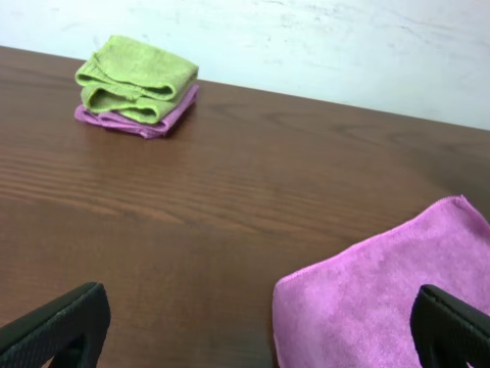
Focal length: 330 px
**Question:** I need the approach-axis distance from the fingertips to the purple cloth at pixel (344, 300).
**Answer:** About 14.1 centimetres along the axis.

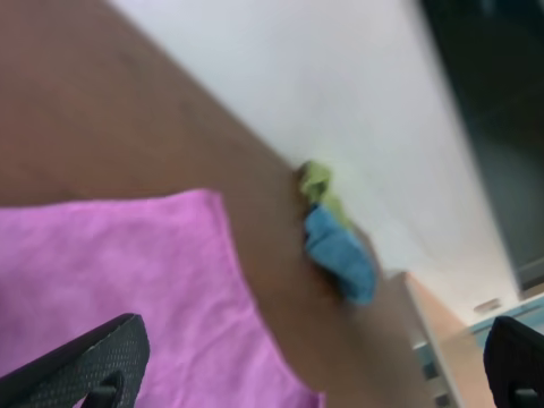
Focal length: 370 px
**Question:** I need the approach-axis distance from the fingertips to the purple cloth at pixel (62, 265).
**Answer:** About 13.9 centimetres along the axis.

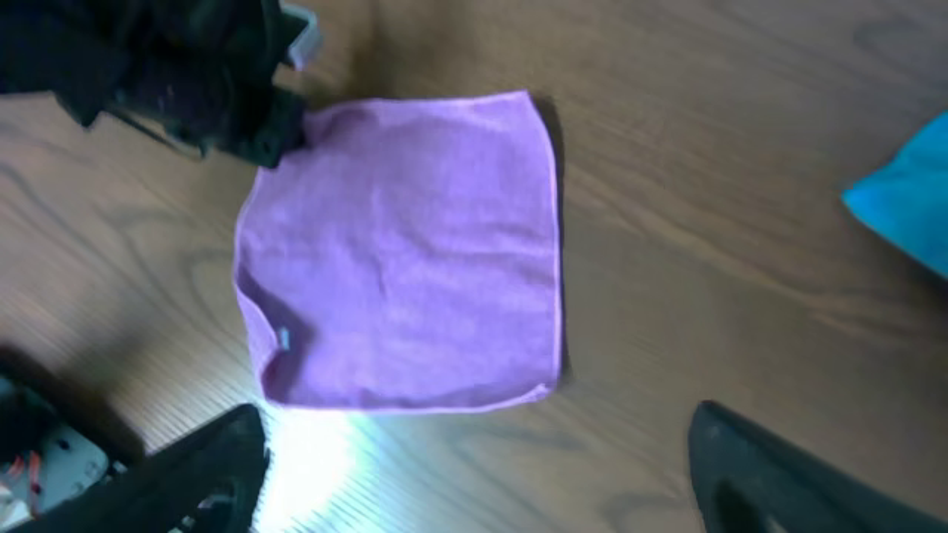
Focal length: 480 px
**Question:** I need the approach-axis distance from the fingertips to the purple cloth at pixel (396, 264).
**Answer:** About 32.5 centimetres along the axis.

